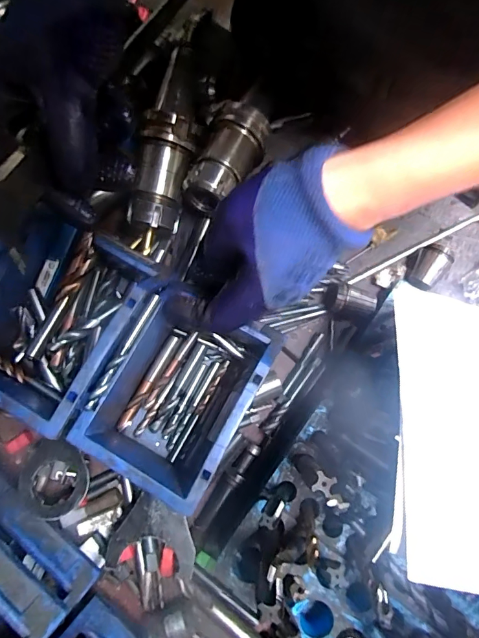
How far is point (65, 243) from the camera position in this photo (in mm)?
328

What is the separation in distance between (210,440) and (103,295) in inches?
5.96

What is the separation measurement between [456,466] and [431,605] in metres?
0.107

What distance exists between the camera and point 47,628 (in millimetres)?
270

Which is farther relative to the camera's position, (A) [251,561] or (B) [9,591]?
(A) [251,561]

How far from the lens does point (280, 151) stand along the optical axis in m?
0.446

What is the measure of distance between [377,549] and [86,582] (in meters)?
0.230

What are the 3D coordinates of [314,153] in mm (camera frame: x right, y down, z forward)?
(41, -91, 227)

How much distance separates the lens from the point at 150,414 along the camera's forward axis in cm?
36.5

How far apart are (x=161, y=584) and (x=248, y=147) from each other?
40.4cm

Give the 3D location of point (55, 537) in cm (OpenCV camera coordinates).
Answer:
(-15.4, 18.2, 34.5)

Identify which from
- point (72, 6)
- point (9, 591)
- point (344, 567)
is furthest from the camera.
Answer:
point (344, 567)

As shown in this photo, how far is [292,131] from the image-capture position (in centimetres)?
44.1

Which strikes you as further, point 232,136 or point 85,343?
point 232,136

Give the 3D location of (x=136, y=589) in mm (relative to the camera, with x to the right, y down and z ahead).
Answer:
(-89, 233, 357)

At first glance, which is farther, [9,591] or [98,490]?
[98,490]

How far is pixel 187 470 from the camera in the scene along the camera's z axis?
1.149 ft

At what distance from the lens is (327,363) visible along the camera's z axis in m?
0.395

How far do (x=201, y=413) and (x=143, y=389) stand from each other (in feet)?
0.179

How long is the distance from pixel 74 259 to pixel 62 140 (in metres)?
0.107

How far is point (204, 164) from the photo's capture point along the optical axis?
38.2 cm

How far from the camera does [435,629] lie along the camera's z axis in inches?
11.94

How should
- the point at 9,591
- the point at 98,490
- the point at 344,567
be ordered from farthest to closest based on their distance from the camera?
1. the point at 98,490
2. the point at 344,567
3. the point at 9,591
